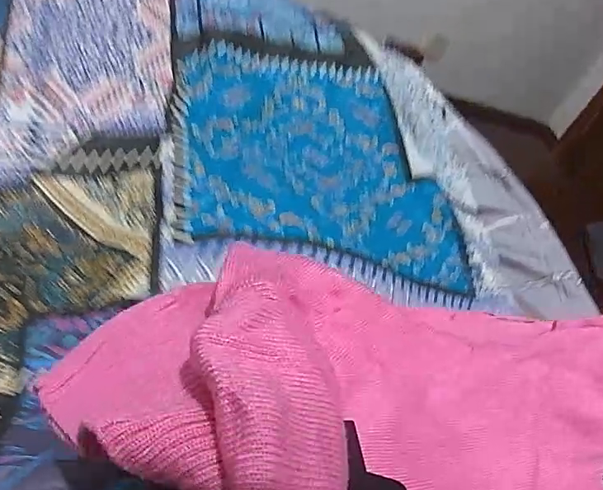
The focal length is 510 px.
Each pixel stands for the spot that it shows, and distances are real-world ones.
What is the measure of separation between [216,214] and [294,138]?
0.16 m

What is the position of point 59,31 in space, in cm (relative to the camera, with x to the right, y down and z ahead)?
(-22.1, -20.6, 40.8)

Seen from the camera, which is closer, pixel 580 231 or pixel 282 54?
pixel 282 54

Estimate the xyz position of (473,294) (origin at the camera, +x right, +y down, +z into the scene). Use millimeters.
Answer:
(145, 39, 409)

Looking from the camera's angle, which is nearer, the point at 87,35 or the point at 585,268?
the point at 87,35

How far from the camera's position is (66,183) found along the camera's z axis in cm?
33.1

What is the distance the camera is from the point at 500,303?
407 mm

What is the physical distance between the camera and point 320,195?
389 millimetres

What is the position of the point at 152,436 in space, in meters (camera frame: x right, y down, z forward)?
(-0.027, 0.035, 0.085)

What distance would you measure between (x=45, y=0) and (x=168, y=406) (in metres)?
0.49

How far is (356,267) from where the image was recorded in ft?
1.09

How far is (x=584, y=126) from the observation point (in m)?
1.97

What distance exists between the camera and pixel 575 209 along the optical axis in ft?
6.02

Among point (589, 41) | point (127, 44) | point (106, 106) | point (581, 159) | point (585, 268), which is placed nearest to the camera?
point (106, 106)

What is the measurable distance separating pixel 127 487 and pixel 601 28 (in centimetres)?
228.5

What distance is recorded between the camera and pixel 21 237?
302 millimetres

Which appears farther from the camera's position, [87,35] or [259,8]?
[259,8]

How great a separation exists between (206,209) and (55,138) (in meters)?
0.15

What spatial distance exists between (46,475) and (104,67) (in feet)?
1.16

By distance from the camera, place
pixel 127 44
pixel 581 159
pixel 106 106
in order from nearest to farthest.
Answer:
pixel 106 106, pixel 127 44, pixel 581 159

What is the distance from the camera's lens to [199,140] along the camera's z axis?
1.260ft

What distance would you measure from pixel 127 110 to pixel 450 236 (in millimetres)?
290

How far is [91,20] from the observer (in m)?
0.42
